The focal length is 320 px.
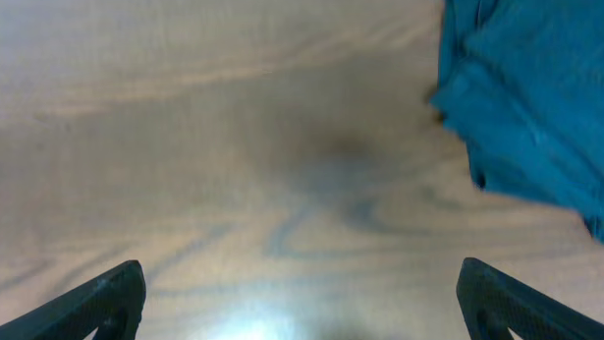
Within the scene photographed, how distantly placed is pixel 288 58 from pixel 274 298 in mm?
281

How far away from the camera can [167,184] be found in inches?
14.03

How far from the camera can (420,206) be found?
12.96 inches

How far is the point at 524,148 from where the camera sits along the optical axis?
0.295 metres

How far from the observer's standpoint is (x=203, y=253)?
329 mm

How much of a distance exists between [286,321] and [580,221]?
0.304 metres

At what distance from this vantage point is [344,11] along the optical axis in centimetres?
41.9

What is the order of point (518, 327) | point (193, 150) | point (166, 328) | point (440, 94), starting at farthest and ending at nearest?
point (193, 150) > point (440, 94) > point (166, 328) > point (518, 327)

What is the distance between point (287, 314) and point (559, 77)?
351mm

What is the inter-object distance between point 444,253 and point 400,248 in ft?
0.139

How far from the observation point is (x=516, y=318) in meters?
0.069

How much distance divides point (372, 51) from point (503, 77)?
0.148m

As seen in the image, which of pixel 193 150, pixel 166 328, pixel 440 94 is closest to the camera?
pixel 166 328

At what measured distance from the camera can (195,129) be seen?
1.236 feet

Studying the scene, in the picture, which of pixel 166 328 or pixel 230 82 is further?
pixel 230 82

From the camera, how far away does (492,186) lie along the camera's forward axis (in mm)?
317

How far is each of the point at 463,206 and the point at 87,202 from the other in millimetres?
408

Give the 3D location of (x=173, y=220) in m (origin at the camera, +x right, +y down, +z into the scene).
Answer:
(-0.139, 0.055, 0.343)

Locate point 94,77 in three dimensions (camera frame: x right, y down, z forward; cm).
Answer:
(-27.3, -12.2, 41.2)

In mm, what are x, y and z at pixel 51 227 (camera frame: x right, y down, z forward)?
(-279, 64, 349)

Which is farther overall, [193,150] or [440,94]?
[193,150]

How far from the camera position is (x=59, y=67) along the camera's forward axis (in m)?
0.422

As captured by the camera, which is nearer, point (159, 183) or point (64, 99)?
point (159, 183)
